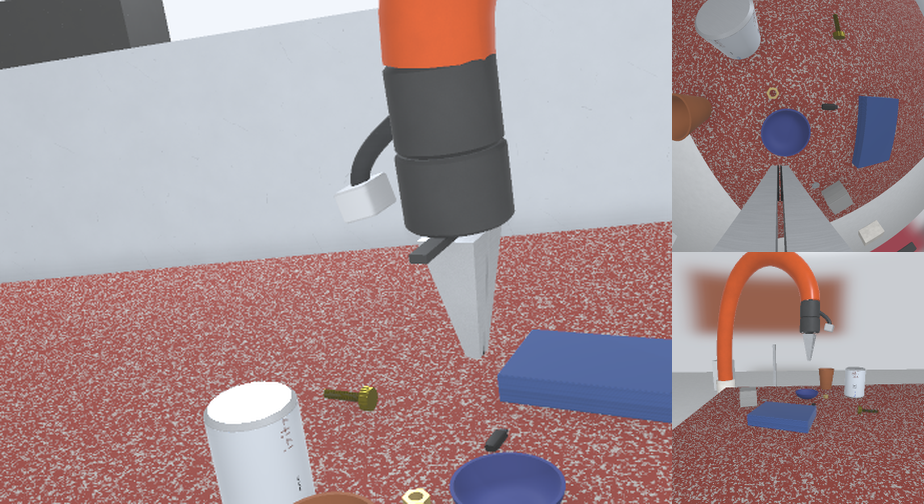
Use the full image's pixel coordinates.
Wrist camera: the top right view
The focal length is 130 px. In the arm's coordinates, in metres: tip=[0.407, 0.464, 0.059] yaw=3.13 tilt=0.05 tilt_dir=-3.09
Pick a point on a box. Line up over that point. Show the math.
Box: at (874, 130)
Spot straight below the gripper: (775, 128)
Offset right in the picture ~ 0.207 m
Offset up in the picture ~ -0.003 m
Picture right, in the arm's axes = (cos(yaw), sin(yaw)) = (cos(3.13), sin(3.13)) = (-1.000, 0.012)
Picture up, in the arm's axes = (-sin(yaw), cos(yaw)) = (-0.012, -1.000)
Move = offset right * picture right + offset up * picture up = 0.207 * (-1.000, 0.012) + (-0.003) * (-0.012, -1.000) = (-0.207, 0.005) m
Goal = tip + move = (0.407, 0.464) + (-0.207, 0.005) = (0.200, 0.469) m
Length of the move = sqrt((-0.207)**2 + 0.005**2) = 0.207 m
Lined up already (within 0.02 m)? 0.207 >= 0.02, so no
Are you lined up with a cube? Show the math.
Cube: at (837, 197)
Spot straight below the gripper: (775, 128)
Offset right in the picture ~ 0.132 m
Offset up in the picture ~ -0.151 m
Picture right, in the arm's axes = (cos(yaw), sin(yaw)) = (cos(3.13), sin(3.13)) = (-1.000, 0.012)
Picture up, in the arm's axes = (-sin(yaw), cos(yaw)) = (-0.012, -1.000)
Move = offset right * picture right + offset up * picture up = 0.132 * (-1.000, 0.012) + (-0.151) * (-0.012, -1.000) = (-0.130, 0.153) m
Goal = tip + move = (0.407, 0.464) + (-0.130, 0.153) = (0.277, 0.617) m
Length of the move = sqrt((-0.130)**2 + 0.153**2) = 0.201 m
Lined up (within 0.02 m)? 0.201 >= 0.02, so no
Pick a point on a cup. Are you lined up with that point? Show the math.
Cup: at (679, 116)
Spot straight below the gripper: (775, 128)
Offset right in the picture ~ -0.172 m
Offset up in the picture ~ 0.037 m
Picture right, in the arm's axes = (cos(yaw), sin(yaw)) = (cos(3.13), sin(3.13)) = (-1.000, 0.012)
Picture up, in the arm's axes = (-sin(yaw), cos(yaw)) = (-0.012, -1.000)
Move = offset right * picture right + offset up * picture up = -0.172 * (-1.000, 0.012) + 0.037 * (-0.012, -1.000) = (0.172, -0.039) m
Goal = tip + move = (0.407, 0.464) + (0.172, -0.039) = (0.579, 0.425) m
Length of the move = sqrt(0.172**2 + (-0.039)**2) = 0.176 m
Lined up (within 0.02 m)? 0.176 >= 0.02, so no
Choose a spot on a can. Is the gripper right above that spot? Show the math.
Can: at (730, 24)
Spot straight below the gripper: (775, 128)
Offset right in the picture ~ -0.050 m
Offset up in the picture ~ 0.145 m
Picture right, in the arm's axes = (cos(yaw), sin(yaw)) = (cos(3.13), sin(3.13)) = (-1.000, 0.012)
Picture up, in the arm's axes = (-sin(yaw), cos(yaw)) = (-0.012, -1.000)
Move = offset right * picture right + offset up * picture up = -0.050 * (-1.000, 0.012) + 0.145 * (-0.012, -1.000) = (0.048, -0.146) m
Goal = tip + move = (0.407, 0.464) + (0.048, -0.146) = (0.455, 0.318) m
Length of the move = sqrt(0.048**2 + (-0.146)**2) = 0.154 m
Lined up (within 0.02 m)? 0.154 >= 0.02, so no
